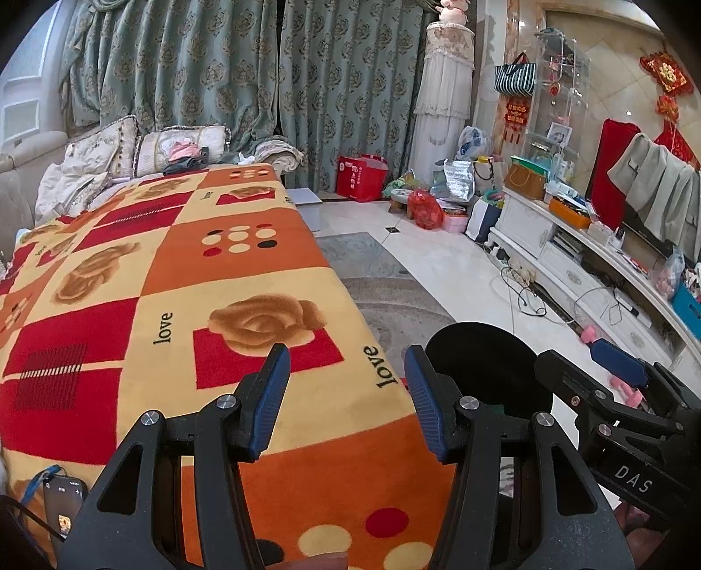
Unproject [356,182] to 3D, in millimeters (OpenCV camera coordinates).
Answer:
(78, -842, 2067)

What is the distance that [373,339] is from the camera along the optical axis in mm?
320

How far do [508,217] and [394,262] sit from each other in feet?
2.877

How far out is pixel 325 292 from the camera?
0.377 metres

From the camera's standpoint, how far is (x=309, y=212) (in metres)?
1.539

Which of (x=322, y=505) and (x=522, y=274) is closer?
(x=322, y=505)

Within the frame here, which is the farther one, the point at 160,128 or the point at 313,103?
the point at 313,103

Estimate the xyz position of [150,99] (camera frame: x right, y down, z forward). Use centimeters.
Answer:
(-135.6, -129.2, 114.5)

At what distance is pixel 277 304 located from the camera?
346 millimetres

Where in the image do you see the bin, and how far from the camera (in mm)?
(482, 364), 391 mm

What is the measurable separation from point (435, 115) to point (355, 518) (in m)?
2.439

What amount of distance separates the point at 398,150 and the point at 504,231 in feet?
4.100

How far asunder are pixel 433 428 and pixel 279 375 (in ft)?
0.197

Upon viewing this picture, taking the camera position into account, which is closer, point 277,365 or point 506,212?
point 277,365

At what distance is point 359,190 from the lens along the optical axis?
2095 millimetres

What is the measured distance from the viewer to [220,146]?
1.339 m

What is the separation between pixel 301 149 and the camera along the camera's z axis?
1.919 meters

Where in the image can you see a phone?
[65,500]

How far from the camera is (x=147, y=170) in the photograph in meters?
1.215
